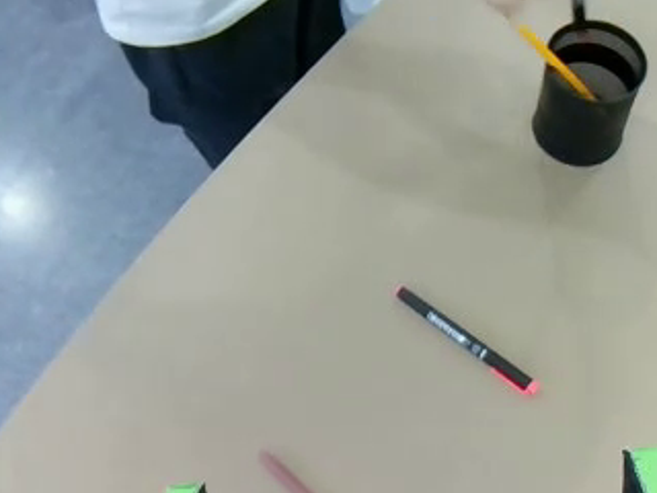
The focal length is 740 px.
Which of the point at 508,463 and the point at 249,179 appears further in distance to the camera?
the point at 249,179

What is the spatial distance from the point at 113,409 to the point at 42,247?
133.1 cm

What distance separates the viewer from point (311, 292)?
0.609 meters

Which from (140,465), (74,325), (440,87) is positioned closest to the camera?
(140,465)

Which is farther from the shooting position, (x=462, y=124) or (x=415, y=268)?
(x=462, y=124)

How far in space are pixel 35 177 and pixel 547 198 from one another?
1610 mm

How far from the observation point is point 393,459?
0.543 m

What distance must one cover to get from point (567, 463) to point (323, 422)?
0.622 ft

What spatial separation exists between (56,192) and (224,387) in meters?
1.442

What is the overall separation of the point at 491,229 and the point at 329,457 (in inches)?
9.02

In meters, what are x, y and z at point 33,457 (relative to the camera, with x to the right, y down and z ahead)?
(-0.255, 0.175, 0.584)

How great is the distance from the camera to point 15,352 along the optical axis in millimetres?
1689

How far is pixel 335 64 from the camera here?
703 mm

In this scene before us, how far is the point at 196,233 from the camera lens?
64.9 cm

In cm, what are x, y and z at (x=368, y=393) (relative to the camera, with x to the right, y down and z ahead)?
(3.0, 11.3, 56.8)

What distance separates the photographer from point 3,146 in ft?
6.410

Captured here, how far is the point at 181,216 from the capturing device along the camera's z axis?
657mm

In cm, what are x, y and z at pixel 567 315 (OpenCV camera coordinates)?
(19.0, 5.4, 56.8)

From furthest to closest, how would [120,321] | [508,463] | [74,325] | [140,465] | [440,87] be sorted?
[74,325] > [440,87] > [120,321] > [140,465] > [508,463]

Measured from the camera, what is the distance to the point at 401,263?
60.8 centimetres

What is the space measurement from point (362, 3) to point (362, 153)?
1297 mm

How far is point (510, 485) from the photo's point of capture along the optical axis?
52.1 centimetres

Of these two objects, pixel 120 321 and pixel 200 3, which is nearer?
pixel 120 321
